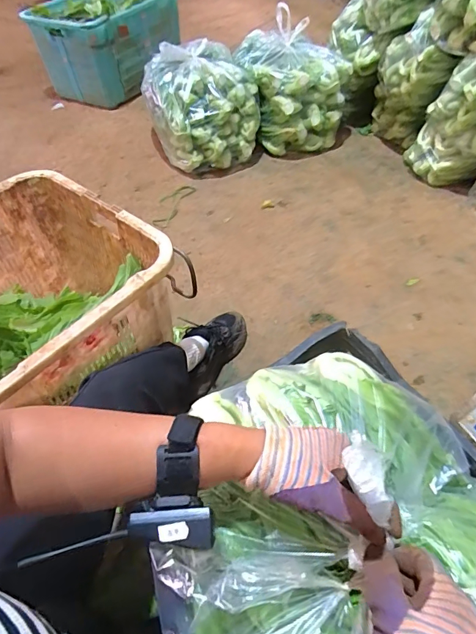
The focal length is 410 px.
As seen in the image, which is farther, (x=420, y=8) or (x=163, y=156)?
(x=163, y=156)

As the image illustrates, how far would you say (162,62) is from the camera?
4.613 feet

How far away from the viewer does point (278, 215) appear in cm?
133.3

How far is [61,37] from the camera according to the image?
1.62 m

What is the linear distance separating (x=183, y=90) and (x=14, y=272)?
83.2cm

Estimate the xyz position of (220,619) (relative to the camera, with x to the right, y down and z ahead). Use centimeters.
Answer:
(-1.7, 27.0, 38.3)

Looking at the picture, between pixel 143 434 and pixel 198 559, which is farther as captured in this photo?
pixel 198 559

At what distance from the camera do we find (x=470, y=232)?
124.6cm

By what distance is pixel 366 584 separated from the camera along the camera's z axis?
33.3 centimetres

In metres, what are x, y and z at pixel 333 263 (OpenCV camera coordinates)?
(0.268, -0.154, 1.179)

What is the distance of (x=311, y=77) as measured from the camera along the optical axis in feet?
4.60

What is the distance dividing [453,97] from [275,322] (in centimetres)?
86.4

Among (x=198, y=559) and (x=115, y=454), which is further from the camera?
(x=198, y=559)

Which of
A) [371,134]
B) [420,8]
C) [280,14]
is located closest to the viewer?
[420,8]

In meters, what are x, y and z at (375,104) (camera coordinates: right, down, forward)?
(0.519, -0.810, 1.556)

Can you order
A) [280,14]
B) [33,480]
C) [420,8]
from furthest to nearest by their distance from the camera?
[280,14] → [420,8] → [33,480]

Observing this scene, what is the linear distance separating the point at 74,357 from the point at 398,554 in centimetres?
51.5

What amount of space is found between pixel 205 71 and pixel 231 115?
16.5 cm

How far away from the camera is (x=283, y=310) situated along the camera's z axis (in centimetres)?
107.9

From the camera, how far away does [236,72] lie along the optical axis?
1414 mm

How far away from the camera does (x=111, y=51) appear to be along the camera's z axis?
1697mm

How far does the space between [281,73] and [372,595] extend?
4.945ft

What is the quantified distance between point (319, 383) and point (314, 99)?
129.0cm
